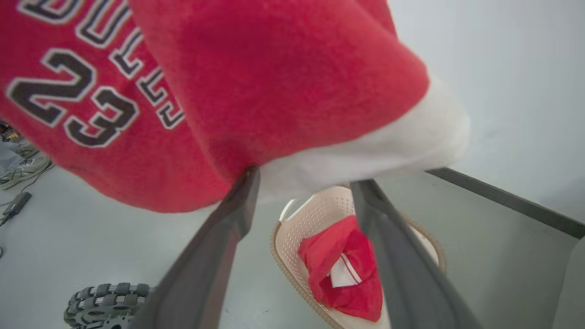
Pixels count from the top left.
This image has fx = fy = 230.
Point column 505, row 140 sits 450 millimeters from the camera.
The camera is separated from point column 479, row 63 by 422 millimeters.
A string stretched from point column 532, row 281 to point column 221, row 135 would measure 676 millimeters.
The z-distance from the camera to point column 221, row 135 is 98 millimeters.
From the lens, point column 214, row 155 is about 106 millimeters away.
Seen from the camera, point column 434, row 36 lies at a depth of 462 millimeters.
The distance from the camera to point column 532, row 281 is 435 millimeters.
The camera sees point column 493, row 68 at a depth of 406 millimeters.
